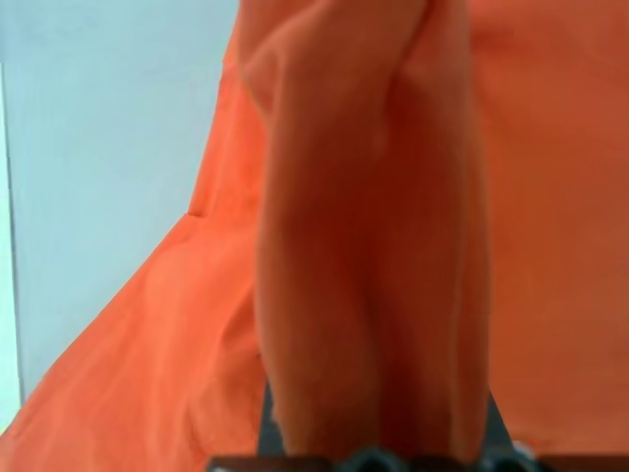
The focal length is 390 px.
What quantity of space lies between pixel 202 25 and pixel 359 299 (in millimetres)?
207

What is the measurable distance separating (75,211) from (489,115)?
0.22 m

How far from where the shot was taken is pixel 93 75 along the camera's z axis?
0.24 metres

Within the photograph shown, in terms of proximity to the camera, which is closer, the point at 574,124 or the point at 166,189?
the point at 574,124

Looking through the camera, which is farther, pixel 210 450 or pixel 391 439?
pixel 210 450

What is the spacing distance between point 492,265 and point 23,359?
0.25m

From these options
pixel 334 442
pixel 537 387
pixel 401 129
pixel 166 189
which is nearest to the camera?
pixel 334 442

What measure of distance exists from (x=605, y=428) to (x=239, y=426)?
142mm

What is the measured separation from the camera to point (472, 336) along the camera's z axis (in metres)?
0.12

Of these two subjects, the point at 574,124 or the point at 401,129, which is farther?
the point at 574,124

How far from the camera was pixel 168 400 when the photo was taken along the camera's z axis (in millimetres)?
169

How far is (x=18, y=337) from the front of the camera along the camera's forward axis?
0.710ft

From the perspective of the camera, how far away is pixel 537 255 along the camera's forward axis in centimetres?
15.8

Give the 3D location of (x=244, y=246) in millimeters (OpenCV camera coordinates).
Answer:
(-30, 4, 165)

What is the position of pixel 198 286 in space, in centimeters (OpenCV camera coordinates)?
(-5.2, 2.3, 17.3)

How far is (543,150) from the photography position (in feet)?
0.53

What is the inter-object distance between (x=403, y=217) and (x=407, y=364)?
0.04 meters

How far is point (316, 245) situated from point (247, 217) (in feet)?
0.26

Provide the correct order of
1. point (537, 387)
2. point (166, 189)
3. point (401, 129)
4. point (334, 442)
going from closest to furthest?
point (334, 442), point (401, 129), point (537, 387), point (166, 189)

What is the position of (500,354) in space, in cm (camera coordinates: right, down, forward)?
(7.5, 4.8, 15.6)

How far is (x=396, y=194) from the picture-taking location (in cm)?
10.9

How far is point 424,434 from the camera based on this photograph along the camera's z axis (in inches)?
3.41

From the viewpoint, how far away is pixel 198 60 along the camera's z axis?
22.3cm
